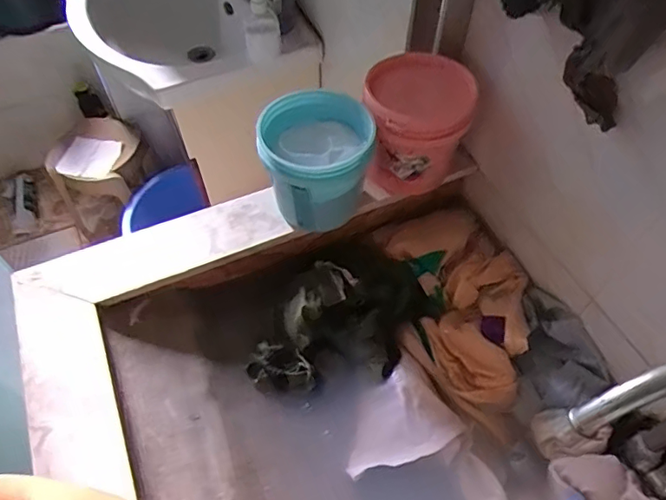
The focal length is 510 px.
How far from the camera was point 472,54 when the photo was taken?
0.612 meters

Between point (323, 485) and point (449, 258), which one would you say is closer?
point (323, 485)

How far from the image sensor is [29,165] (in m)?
1.598

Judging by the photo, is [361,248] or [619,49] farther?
[361,248]

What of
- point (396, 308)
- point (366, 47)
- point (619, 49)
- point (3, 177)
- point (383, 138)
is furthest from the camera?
point (3, 177)

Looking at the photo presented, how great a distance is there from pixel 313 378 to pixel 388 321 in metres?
0.111

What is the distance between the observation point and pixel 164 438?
19.44 inches

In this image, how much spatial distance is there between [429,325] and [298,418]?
0.184m

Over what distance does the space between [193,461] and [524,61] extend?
1.748ft

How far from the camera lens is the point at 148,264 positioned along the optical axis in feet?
1.834

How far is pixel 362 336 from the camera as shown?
23.13 inches

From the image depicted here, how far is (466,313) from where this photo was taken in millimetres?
600

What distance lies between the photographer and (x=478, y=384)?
555 millimetres

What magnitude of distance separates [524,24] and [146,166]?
149.9 cm

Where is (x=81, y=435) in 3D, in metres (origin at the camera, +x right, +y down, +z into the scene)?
(-0.230, 0.169, 0.462)

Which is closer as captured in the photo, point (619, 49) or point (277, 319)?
point (619, 49)

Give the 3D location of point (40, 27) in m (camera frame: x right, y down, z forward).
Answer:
(-0.715, -0.543, 1.236)

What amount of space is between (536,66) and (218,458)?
1.700 ft

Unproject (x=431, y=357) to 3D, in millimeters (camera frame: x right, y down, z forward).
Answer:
(112, 122, 578)

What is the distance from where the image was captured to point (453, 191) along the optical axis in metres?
0.685

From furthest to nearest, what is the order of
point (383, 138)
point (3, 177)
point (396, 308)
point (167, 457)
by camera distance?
1. point (3, 177)
2. point (396, 308)
3. point (383, 138)
4. point (167, 457)

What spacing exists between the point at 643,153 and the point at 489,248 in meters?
0.239

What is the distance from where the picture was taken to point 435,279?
61.9cm
